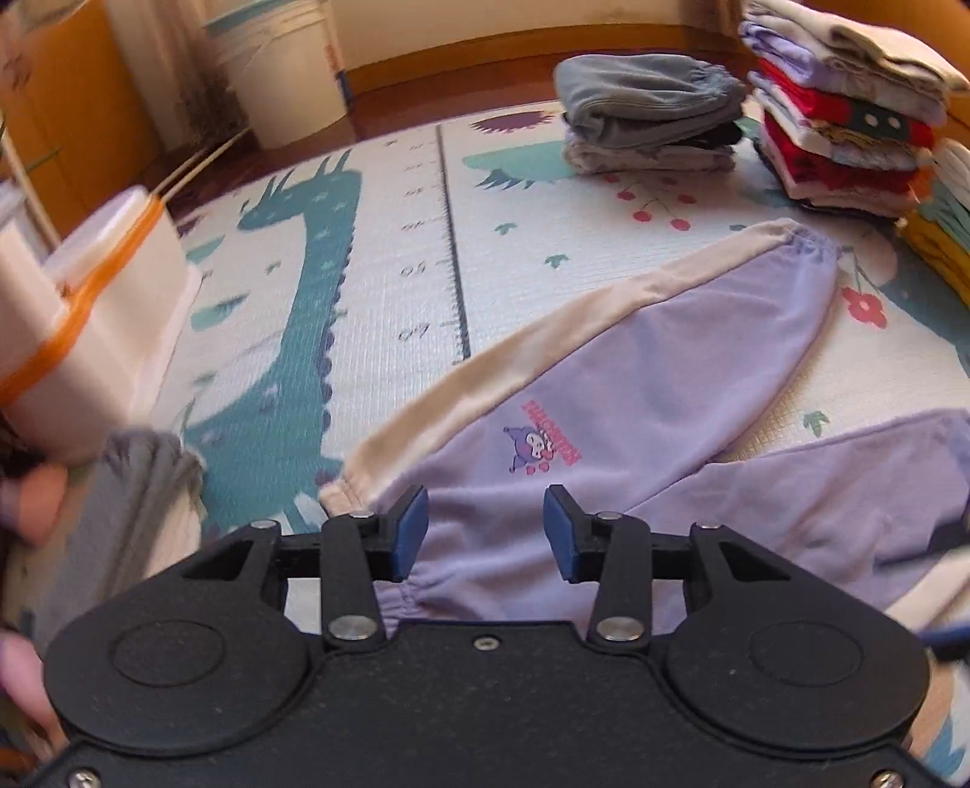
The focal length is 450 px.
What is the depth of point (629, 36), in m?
1.093
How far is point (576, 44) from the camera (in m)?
1.132
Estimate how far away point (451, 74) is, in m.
1.145
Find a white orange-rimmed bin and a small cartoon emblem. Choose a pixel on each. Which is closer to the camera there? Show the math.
White orange-rimmed bin: at (129, 296), depth ≈ 41.6 cm
Small cartoon emblem: at (533, 447), depth ≈ 30.9 cm
Comparison: 30.9 < 41.6
Answer: small cartoon emblem
